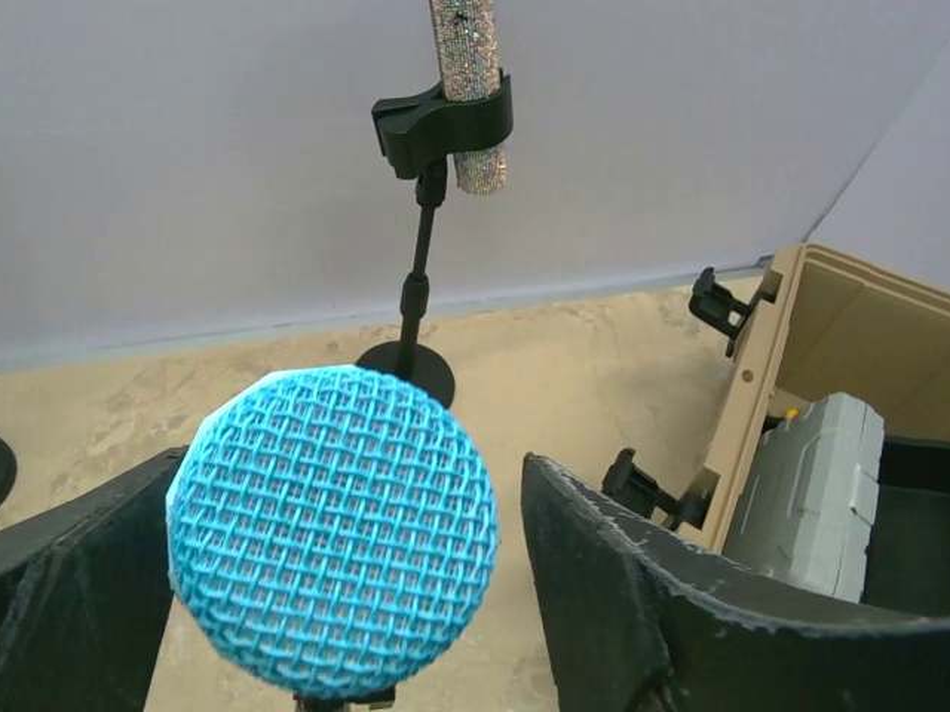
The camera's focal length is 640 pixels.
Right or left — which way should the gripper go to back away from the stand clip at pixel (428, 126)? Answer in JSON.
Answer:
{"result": "left"}
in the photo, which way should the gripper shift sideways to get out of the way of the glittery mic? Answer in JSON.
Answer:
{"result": "left"}
